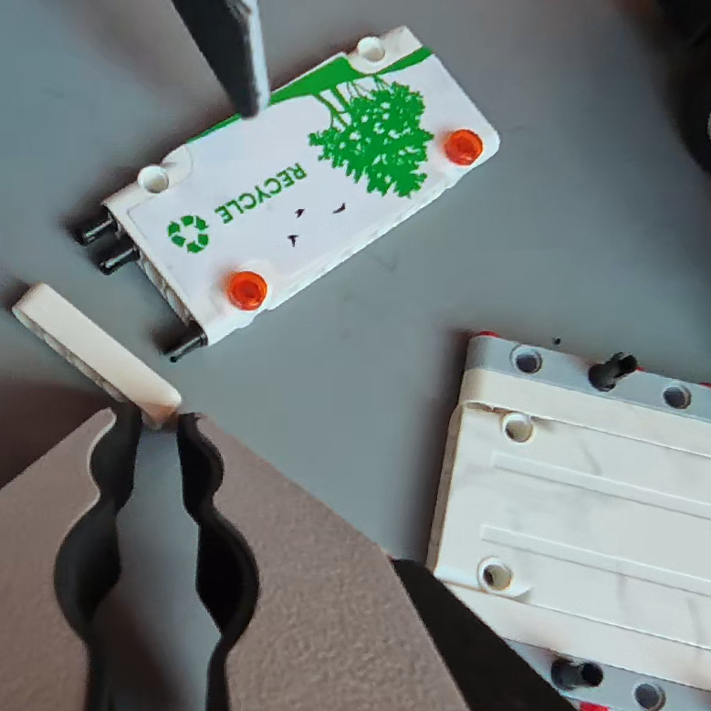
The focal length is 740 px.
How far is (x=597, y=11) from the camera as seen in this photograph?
23.8cm

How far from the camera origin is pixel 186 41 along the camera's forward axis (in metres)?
0.190

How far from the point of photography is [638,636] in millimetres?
157

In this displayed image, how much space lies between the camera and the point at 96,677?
69mm

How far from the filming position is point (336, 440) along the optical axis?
164mm

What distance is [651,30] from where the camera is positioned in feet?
0.792

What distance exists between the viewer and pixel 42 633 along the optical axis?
0.073 meters
